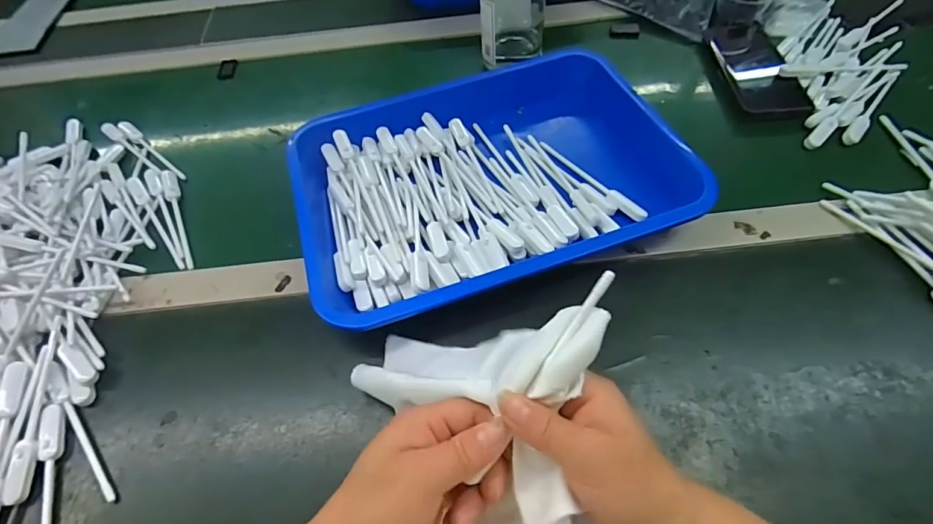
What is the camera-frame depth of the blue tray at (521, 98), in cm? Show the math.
Opposite edges: (310, 302), (710, 169)
Physical size across the view ≈ 42.8 cm
Size in the image = √((710 - 310)² + (302 - 169)²) = 422 px
Focal length ≈ 450 px
Depth = focal length × physical size / size in the image = 450 × 42.8 / 422 = 45.6 cm
